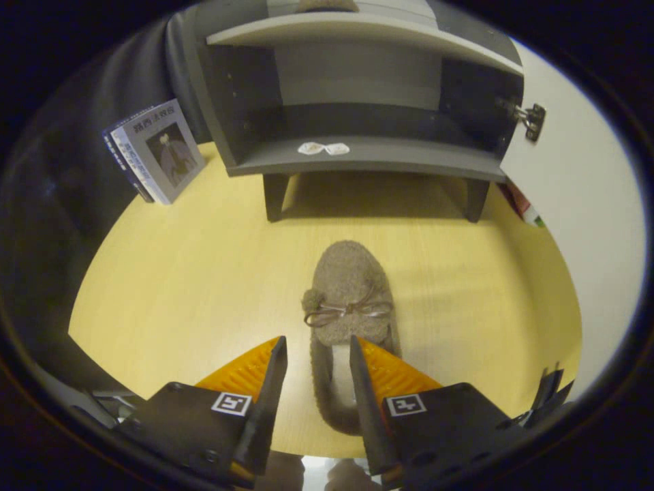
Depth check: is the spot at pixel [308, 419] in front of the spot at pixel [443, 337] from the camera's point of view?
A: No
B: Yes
B
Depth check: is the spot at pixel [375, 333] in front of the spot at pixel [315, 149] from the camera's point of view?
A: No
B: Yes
B
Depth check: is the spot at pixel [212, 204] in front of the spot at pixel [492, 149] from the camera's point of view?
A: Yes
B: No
B
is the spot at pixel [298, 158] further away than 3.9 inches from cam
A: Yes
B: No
A
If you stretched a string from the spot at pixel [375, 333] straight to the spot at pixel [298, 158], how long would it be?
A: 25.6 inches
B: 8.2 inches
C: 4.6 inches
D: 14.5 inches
B
